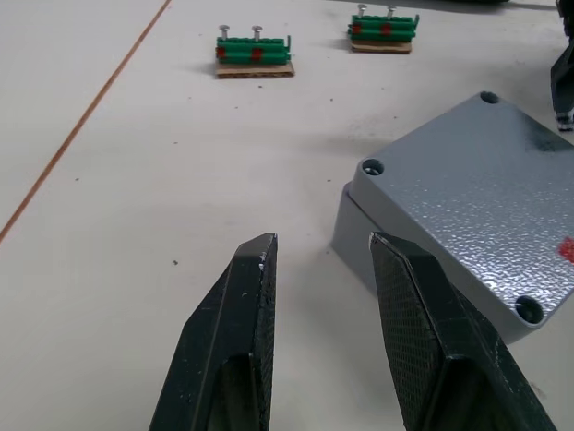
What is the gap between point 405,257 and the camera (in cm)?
8.0

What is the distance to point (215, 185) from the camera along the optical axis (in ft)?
0.62

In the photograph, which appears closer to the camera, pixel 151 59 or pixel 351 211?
pixel 351 211

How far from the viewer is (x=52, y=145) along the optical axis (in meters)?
0.20

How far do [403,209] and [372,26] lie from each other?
187mm

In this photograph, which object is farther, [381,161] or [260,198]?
[260,198]

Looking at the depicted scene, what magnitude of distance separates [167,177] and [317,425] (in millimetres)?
135

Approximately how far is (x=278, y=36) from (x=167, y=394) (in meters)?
0.27

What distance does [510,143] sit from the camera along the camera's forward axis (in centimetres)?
13.9

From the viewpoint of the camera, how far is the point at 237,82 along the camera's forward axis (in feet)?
0.77

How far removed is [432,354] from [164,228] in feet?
0.46

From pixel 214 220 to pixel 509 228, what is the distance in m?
0.12

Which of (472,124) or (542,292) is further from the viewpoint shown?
(472,124)

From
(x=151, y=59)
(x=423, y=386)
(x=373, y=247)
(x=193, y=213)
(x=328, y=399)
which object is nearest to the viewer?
(x=423, y=386)

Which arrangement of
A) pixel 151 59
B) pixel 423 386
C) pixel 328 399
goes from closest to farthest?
pixel 423 386, pixel 328 399, pixel 151 59

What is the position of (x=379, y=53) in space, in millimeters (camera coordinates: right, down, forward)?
(67, -117, 260)

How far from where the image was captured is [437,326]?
6.2cm

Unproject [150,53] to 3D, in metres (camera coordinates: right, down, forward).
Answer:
(-0.094, -0.113, 0.250)

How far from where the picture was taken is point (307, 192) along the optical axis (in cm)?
18.7

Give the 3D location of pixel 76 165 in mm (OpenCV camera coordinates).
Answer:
(-112, -27, 193)

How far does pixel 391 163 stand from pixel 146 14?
0.814 feet

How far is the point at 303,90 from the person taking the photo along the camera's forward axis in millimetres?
233

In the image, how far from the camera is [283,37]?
10.46 inches
